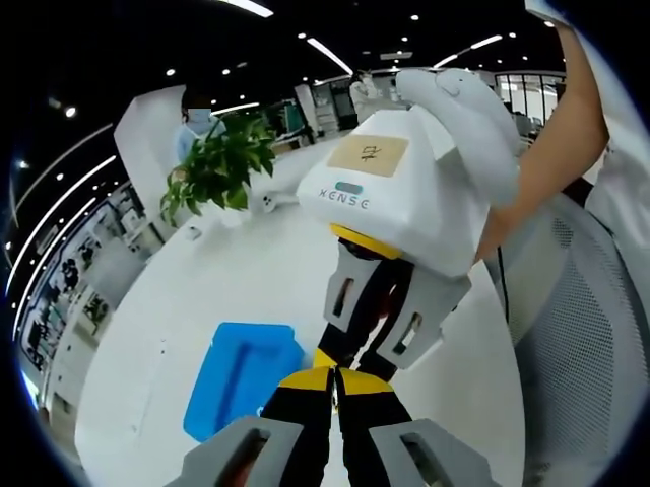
From the lens, the surface at (231, 223) is about 639 mm away.
Taking depth into account, the surface at (440, 403) and the surface at (347, 176) are 230 mm apart.
Between the surface at (440, 403) and the surface at (221, 152), the greater distance from the camera belongs to the surface at (221, 152).
Of the surface at (165, 199) and the surface at (368, 123), the camera is closer to the surface at (368, 123).
Weighing the surface at (347, 176) against the surface at (188, 389) for camera distance, the nearer is the surface at (347, 176).
A straight line from the surface at (368, 123) to the surface at (188, 389) would be 398 mm long.
